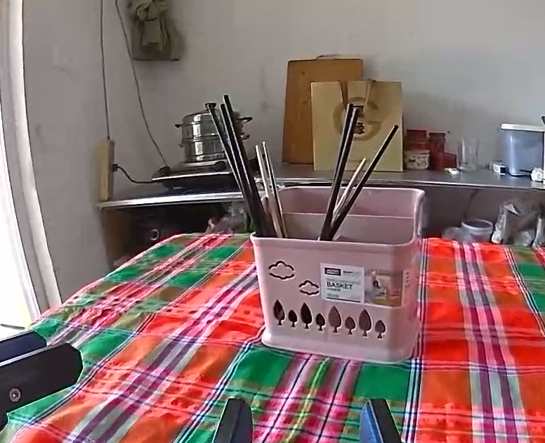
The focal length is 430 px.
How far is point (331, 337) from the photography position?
15.02 inches

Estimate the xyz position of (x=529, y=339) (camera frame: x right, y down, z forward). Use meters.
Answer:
(0.252, 0.106, 0.358)

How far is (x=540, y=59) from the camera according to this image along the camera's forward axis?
1.403 meters

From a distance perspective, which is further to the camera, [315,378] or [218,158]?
[218,158]

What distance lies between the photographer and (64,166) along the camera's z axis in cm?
143.9

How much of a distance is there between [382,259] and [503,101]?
150.7cm

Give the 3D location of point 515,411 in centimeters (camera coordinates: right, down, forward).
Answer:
(18.3, 13.6, 26.4)

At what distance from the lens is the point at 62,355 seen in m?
0.157

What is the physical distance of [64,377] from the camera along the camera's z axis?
15.3cm

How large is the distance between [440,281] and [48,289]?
1.401 meters

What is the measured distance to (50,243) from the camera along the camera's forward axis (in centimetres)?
139.6

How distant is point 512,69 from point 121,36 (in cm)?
157.4

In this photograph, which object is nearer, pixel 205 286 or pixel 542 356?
pixel 542 356

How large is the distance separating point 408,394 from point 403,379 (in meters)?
0.021

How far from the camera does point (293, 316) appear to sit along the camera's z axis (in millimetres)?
403

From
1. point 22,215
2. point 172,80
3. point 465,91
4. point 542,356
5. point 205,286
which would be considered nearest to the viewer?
point 542,356

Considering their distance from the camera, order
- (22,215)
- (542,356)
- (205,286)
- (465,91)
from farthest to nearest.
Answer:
1. (465,91)
2. (22,215)
3. (205,286)
4. (542,356)

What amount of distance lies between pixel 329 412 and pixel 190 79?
1825mm

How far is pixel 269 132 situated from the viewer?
1838 millimetres

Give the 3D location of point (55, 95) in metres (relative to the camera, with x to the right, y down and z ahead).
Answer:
(-0.776, -0.481, 1.378)

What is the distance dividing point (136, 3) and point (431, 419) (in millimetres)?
1928

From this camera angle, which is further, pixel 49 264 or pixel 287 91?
pixel 287 91

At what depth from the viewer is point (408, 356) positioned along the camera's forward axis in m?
0.360
